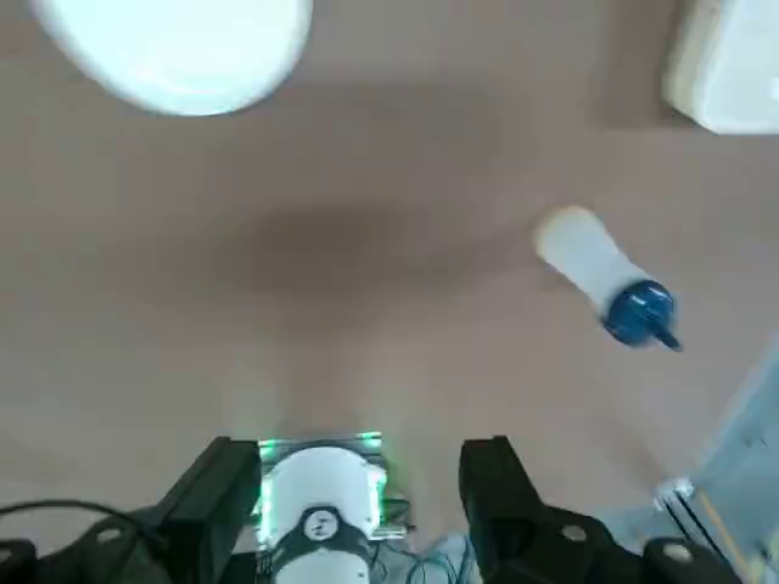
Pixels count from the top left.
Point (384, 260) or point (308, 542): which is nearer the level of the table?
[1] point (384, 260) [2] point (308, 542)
1
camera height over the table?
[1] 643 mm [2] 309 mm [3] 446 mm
3
